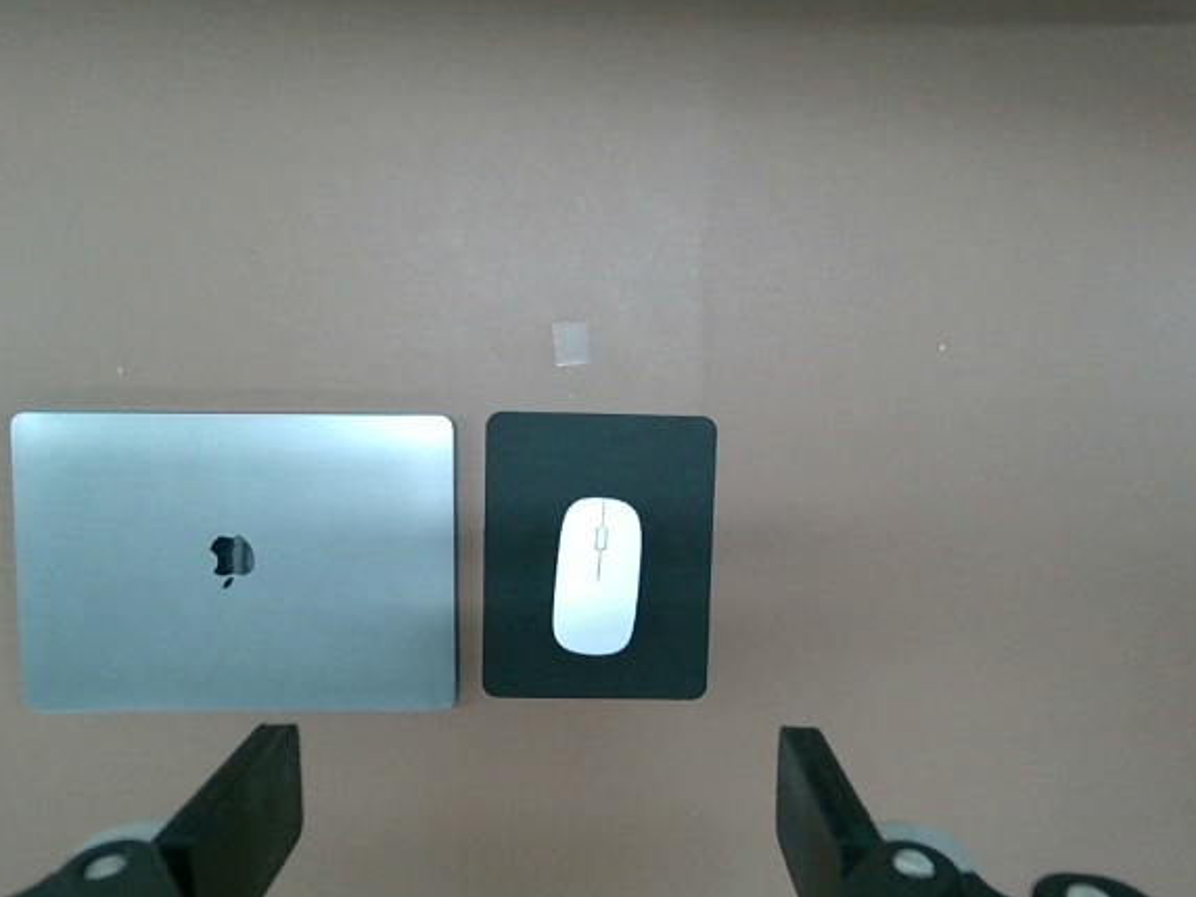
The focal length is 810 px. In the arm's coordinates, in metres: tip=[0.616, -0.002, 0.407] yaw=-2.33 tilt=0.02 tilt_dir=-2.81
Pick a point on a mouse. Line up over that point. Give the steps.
Mouse: pixel (596, 586)
Going straight down, the gripper lands at: (567, 470)
Gap right in the image ≈ 0.020 m
Gap up in the image ≈ -0.083 m
Image right, in the arm's axes = (cos(yaw), sin(yaw)) = (cos(-2.33), sin(-2.33)) = (-0.688, -0.725)
Image up, in the arm's axes = (-sin(yaw), cos(yaw)) = (0.725, -0.688)
Move = gap right × image right + gap up × image up = 0.020 × (-0.688, -0.725) + (-0.083) × (0.725, -0.688) = (-0.074, 0.043) m
Target = tip + move = (0.616, -0.002) + (-0.074, 0.043) = (0.542, 0.041) m
Length of the move = √((-0.074)² + 0.043²) = 0.086 m
Lined up before the move (within 0.02 m)? 0.086 ≥ 0.02, so no
